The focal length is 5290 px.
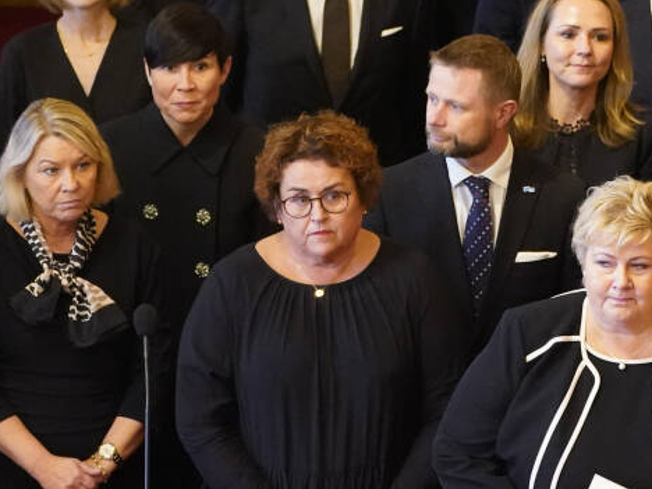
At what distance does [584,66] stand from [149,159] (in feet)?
2.74

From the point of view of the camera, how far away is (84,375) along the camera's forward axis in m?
9.41

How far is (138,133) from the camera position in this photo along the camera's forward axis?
9.98m

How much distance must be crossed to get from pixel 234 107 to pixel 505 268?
1.79 m

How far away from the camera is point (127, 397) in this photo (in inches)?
371

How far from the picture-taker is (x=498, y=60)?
31.5ft

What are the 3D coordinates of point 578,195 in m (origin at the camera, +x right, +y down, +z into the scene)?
(0.47, -0.09, 9.73)

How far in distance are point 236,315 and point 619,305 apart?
0.87m

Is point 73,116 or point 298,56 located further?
point 298,56

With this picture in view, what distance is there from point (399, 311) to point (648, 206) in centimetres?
72

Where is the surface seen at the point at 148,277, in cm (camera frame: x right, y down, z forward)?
(-32, 6, 948)

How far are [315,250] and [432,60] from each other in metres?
1.03

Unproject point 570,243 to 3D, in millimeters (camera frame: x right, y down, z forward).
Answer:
(446, -2, 9655)

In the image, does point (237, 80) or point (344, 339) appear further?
point (237, 80)

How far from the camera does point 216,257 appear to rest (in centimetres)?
1000

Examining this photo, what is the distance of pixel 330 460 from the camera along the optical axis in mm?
9007

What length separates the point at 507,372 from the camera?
8531mm

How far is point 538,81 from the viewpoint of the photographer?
10.2 meters

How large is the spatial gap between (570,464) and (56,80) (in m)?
2.34

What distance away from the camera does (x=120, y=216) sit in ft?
31.5
